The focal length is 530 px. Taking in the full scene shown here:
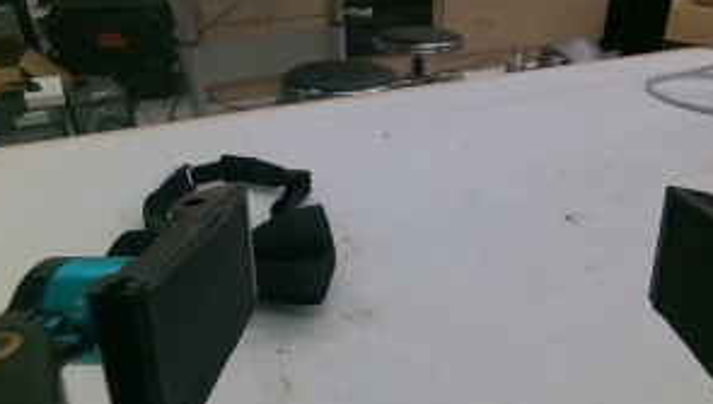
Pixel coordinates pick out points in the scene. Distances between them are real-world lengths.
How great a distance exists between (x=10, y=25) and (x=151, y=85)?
2.350ft

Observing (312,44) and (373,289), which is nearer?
(373,289)

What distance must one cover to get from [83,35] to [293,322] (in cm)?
246.5

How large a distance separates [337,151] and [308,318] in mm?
169

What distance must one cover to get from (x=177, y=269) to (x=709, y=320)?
0.274 feet

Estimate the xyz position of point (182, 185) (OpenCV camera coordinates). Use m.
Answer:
(-0.093, -0.009, 0.293)

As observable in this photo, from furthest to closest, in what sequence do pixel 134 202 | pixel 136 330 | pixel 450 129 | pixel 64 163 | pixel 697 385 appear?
pixel 450 129 → pixel 64 163 → pixel 134 202 → pixel 697 385 → pixel 136 330

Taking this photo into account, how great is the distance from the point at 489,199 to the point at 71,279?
0.237m

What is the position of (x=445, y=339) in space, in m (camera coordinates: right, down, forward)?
(0.033, 0.050, 0.190)

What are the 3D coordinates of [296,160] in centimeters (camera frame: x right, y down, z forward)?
(-3.8, -2.7, 34.2)

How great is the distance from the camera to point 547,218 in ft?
0.867

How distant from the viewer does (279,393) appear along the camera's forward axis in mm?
173

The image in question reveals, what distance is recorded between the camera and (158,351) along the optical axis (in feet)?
0.227

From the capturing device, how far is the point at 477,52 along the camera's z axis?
309.6 cm

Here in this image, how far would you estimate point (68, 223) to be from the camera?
278 millimetres

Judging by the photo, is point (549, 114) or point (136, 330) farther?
point (549, 114)

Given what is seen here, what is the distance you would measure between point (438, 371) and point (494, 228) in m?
0.101

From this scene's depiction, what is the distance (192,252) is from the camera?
7.8 centimetres

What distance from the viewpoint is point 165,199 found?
0.276 meters

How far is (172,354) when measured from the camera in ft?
0.238

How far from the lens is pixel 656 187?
29.1 centimetres

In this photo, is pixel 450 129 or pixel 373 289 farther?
pixel 450 129

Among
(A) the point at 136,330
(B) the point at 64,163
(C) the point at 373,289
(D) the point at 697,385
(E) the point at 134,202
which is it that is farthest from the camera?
(B) the point at 64,163
